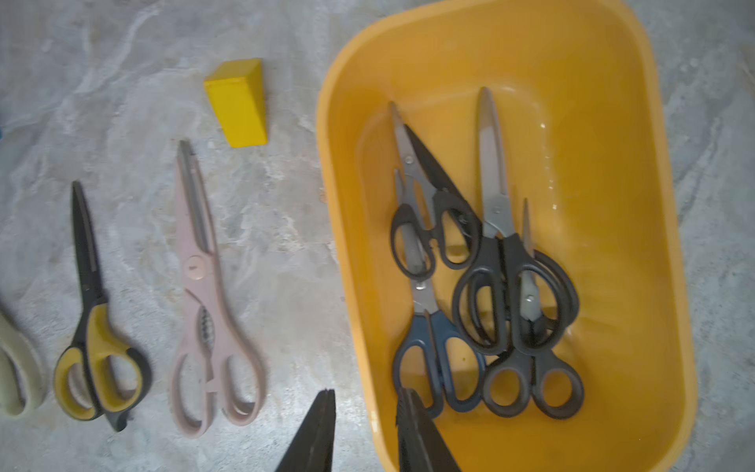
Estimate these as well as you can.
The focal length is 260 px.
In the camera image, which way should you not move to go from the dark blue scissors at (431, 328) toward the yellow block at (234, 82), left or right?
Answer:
right
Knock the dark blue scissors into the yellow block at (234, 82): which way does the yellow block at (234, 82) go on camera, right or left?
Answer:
left
